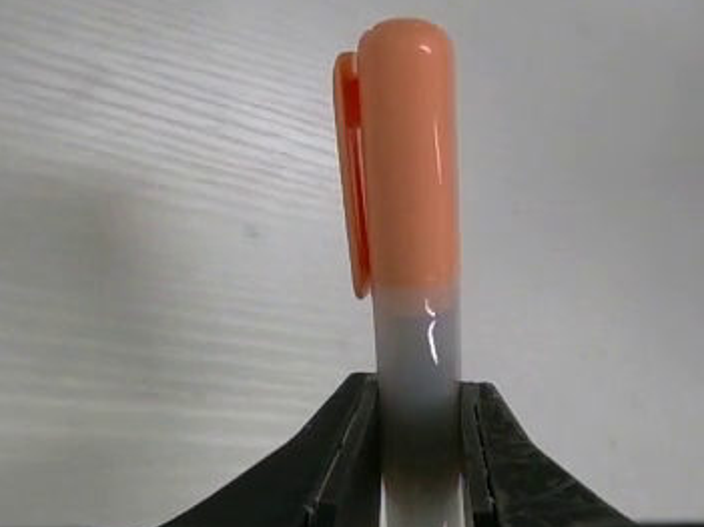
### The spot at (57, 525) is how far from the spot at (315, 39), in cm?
14.3 cm

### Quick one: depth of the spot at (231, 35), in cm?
21.3 cm

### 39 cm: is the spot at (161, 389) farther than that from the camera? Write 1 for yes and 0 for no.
0

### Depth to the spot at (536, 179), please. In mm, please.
267 mm

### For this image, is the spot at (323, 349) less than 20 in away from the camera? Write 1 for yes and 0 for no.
1

